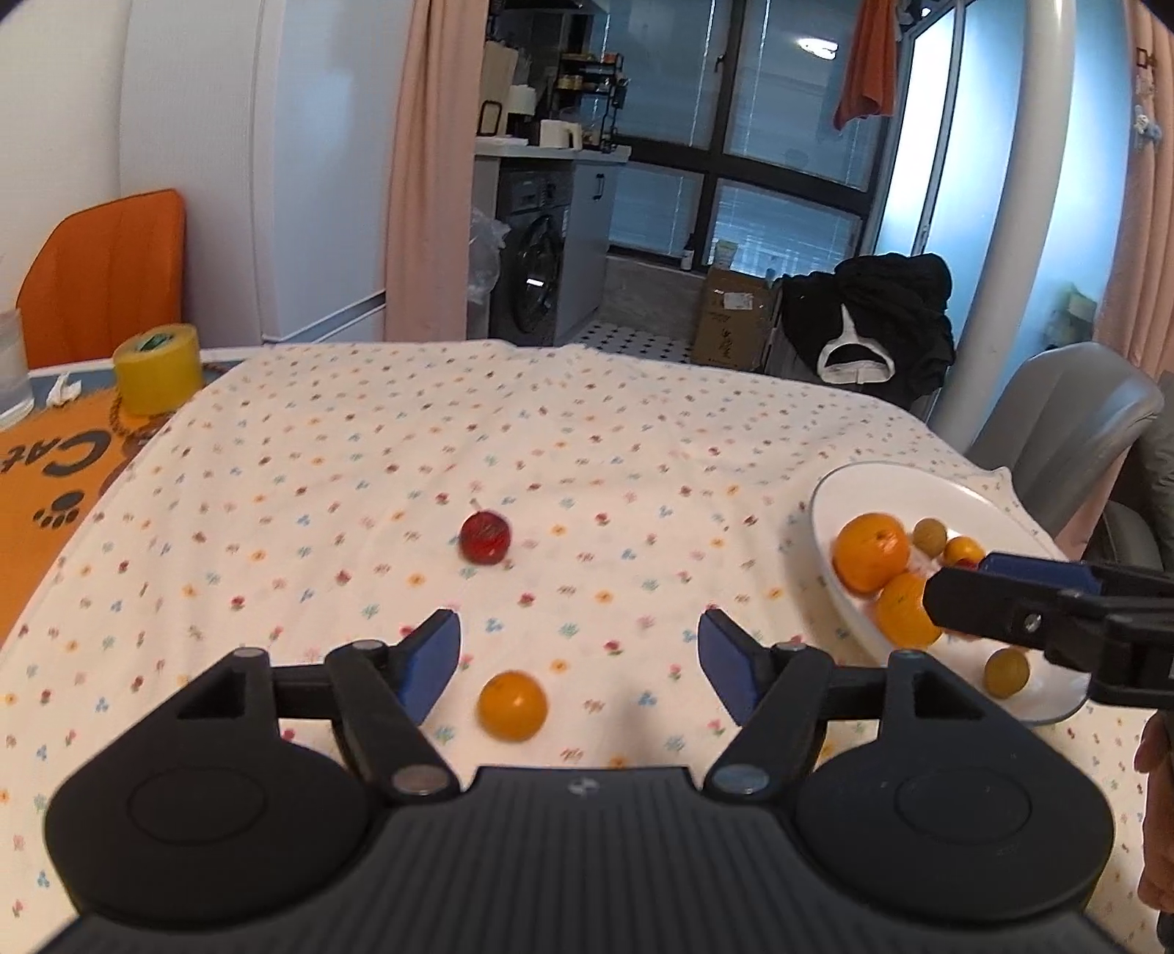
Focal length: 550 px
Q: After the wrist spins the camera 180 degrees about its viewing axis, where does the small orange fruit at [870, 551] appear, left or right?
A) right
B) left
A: B
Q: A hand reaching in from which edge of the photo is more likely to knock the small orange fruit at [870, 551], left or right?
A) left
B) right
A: B
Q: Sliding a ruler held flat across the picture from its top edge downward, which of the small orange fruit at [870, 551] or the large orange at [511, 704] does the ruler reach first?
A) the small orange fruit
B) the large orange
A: A
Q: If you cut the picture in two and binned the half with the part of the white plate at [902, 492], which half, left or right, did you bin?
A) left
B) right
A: B
